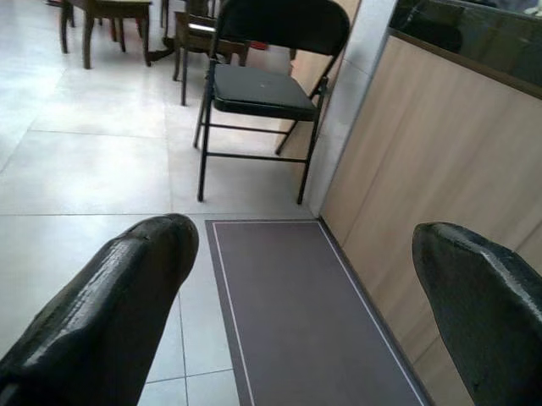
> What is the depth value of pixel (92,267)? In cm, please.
6.7
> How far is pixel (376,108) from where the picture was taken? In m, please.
1.083
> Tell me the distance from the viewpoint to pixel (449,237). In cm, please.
9.1
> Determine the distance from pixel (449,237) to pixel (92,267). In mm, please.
86
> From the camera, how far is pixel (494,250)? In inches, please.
2.9
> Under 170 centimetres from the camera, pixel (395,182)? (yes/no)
Yes.
